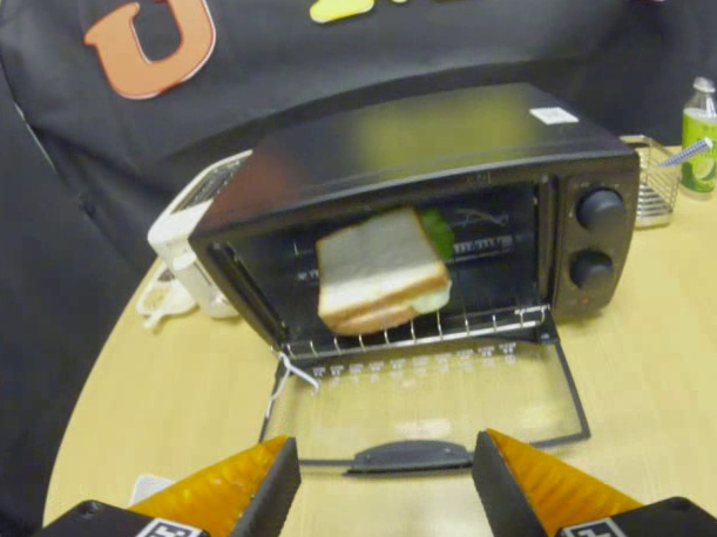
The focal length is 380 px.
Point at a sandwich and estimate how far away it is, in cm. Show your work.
Position in the image: (379, 272)
Opposite edges: (318, 297), (436, 252)
Span in the image = sqrt((436 - 318)^2 + (297 - 252)^2) = 126 px
Physical span ≈ 9.6 cm
Depth = focal length * physical span / span in the image = 380 * 9.6 / 126 = 29.0 cm
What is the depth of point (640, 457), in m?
0.218
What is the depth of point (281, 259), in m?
0.302
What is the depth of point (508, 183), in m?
0.216
